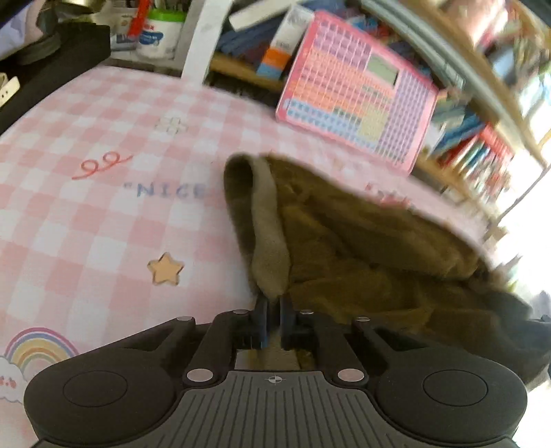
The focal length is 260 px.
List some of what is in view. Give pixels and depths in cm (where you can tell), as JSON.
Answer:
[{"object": "olive-brown garment", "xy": [372, 248], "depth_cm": 21.4}, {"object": "pink keyboard toy", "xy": [358, 90], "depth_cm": 37.4}, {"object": "crowded bookshelf", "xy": [482, 114]}]

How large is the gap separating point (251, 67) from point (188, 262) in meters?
0.39

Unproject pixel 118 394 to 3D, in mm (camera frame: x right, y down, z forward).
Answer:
(-38, 38, 45)

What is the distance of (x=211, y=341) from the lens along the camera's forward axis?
0.08 metres

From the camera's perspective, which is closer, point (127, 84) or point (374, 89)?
point (127, 84)

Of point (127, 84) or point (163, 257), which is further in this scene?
point (127, 84)

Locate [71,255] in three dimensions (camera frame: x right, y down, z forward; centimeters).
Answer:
(-14.5, 1.3, 13.9)

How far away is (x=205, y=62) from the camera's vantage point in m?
0.34

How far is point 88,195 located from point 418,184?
1.921 feet

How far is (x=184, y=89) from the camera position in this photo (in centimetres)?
33.1

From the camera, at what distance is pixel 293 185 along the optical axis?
9.03 inches

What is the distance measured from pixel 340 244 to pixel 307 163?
0.16 metres

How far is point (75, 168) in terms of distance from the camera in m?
0.18

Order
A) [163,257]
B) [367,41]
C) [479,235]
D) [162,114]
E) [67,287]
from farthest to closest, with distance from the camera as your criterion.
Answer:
[479,235]
[367,41]
[162,114]
[163,257]
[67,287]

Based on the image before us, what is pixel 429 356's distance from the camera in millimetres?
60

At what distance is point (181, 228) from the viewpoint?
19.4cm

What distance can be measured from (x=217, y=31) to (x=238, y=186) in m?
0.29

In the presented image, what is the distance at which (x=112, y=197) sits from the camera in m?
0.18
